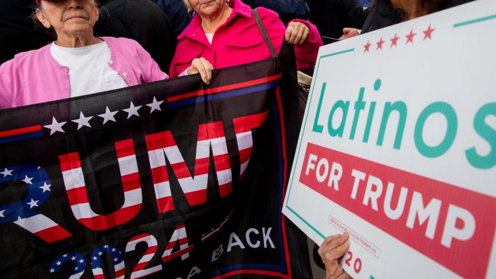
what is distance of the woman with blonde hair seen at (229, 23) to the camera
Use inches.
56.5 inches
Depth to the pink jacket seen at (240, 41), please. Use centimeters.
139.7 centimeters
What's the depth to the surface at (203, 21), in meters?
1.486 meters
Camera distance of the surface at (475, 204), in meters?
0.641 meters
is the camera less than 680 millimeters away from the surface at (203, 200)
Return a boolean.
false
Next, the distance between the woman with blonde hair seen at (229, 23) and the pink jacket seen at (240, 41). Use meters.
0.087 meters
